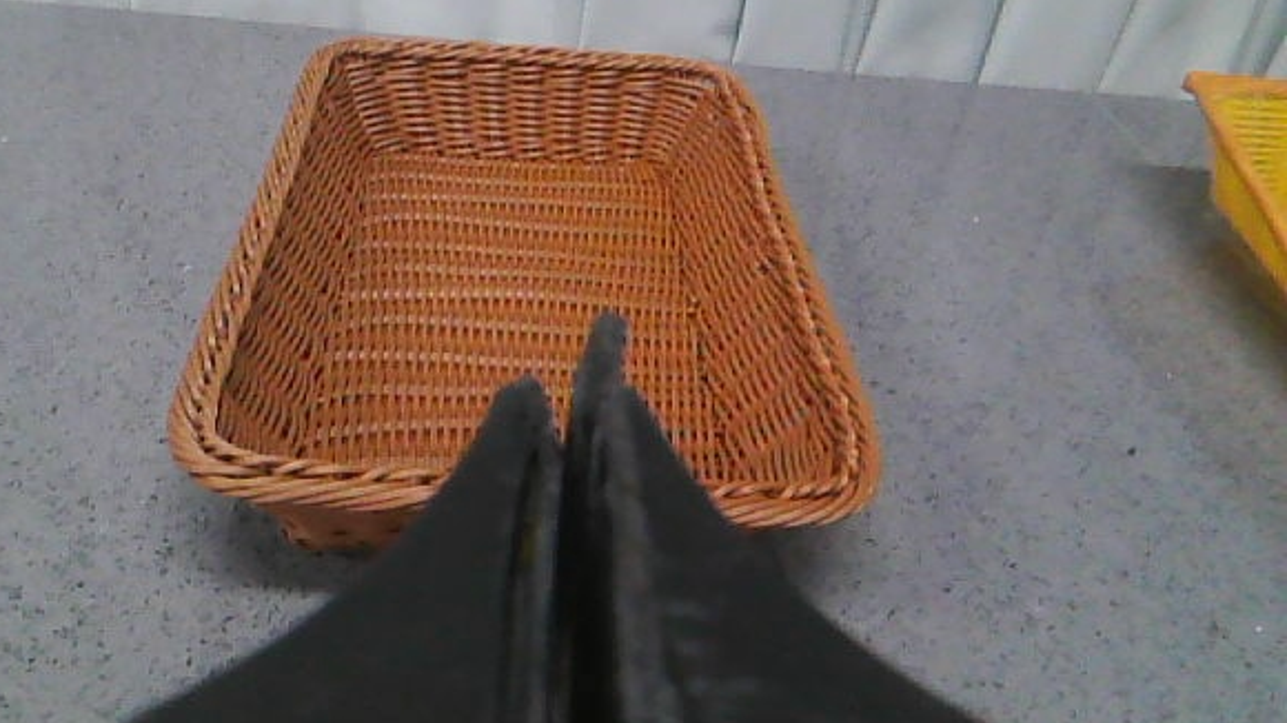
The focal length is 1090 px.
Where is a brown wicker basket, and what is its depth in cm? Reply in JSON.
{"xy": [467, 198], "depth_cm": 59.4}
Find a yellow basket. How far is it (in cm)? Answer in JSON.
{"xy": [1245, 109], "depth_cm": 65.6}
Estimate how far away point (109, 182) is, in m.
0.592
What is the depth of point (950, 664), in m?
0.392
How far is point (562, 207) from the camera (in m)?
0.595
